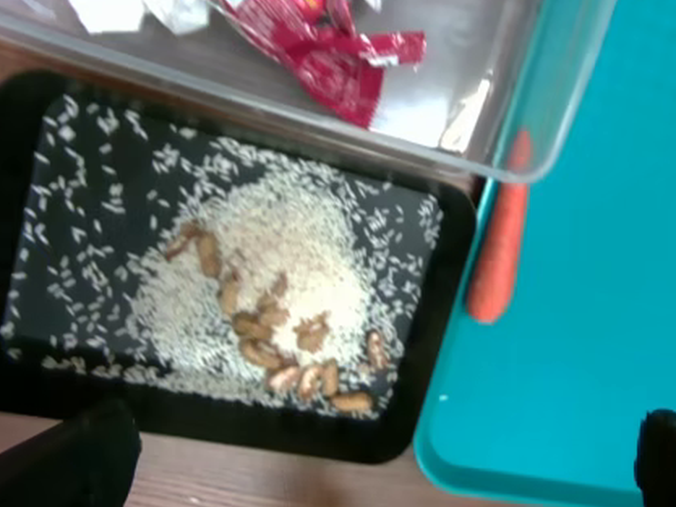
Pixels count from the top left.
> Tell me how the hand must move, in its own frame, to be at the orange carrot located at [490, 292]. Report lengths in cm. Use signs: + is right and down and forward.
(6.7, 11.0, 22.7)
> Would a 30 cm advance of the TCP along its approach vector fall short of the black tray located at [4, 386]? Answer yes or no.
No.
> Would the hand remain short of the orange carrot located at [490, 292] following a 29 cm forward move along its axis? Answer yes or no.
No.
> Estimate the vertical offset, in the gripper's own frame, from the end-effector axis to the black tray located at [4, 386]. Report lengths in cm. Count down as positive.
14.4
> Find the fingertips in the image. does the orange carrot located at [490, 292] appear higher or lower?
Higher.
